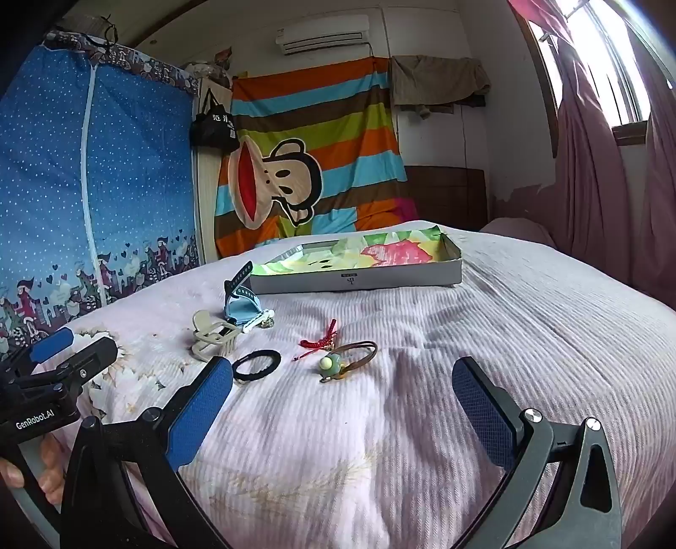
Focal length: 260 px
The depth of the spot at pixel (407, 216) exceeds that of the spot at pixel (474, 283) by 4.2 feet.
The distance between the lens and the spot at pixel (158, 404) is 0.6 feet.
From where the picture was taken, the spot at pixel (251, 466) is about 0.4 feet away.
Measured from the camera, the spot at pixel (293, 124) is 5.3 feet away.
